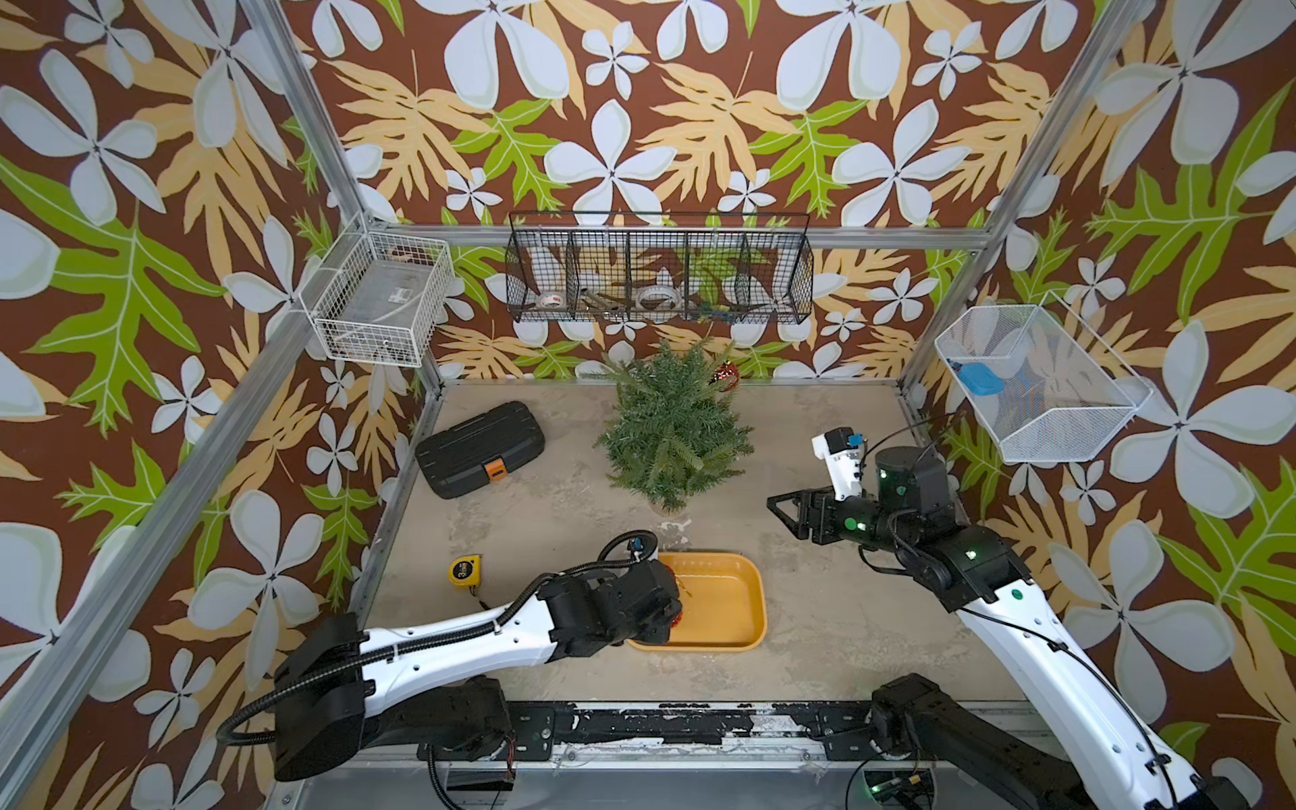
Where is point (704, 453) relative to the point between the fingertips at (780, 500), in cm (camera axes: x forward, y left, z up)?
9.7, 10.0, 6.4
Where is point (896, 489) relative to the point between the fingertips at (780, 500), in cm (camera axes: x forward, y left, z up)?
-18.0, -7.8, 3.7
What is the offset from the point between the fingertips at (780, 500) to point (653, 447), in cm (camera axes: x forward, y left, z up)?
4.9, 18.5, 7.6
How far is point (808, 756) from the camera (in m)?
0.735
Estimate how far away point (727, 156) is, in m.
0.848
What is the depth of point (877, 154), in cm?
84.7
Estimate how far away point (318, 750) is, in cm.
41.0
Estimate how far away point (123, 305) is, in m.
0.513
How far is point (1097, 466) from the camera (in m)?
0.733
